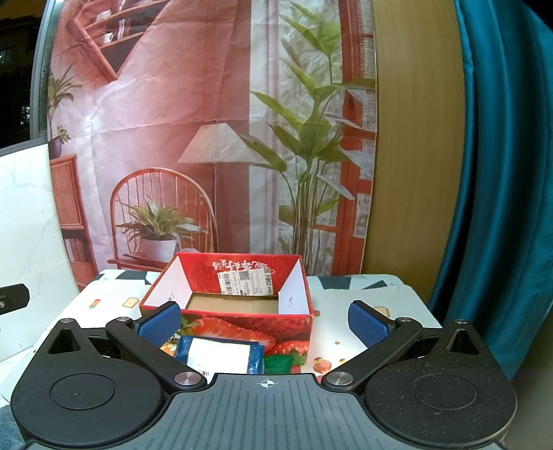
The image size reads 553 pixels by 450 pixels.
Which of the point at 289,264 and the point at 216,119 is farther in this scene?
the point at 216,119

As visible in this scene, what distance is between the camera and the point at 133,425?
37 mm

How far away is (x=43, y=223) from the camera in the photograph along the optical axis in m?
0.905

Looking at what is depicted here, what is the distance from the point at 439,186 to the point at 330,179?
1.154 feet

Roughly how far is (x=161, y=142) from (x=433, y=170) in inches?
33.67

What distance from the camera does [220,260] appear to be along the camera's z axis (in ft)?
2.011

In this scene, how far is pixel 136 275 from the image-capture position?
0.773 metres

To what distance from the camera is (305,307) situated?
43.8 cm

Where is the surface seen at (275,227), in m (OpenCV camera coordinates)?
(0.038, -0.041, 0.837)

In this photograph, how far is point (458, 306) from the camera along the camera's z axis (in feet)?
1.437

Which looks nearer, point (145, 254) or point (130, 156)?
point (130, 156)

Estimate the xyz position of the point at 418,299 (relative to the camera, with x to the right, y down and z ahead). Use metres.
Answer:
(0.420, 0.163, 0.598)

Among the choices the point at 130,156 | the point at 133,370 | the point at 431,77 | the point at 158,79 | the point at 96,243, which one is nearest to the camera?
the point at 133,370

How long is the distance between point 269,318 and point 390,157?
0.619 metres

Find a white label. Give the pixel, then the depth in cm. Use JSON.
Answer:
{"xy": [219, 353], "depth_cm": 35.0}

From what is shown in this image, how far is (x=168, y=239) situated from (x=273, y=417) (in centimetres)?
89.3

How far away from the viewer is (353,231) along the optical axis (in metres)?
0.818

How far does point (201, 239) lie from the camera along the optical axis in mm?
865

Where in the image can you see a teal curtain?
[494, 172]
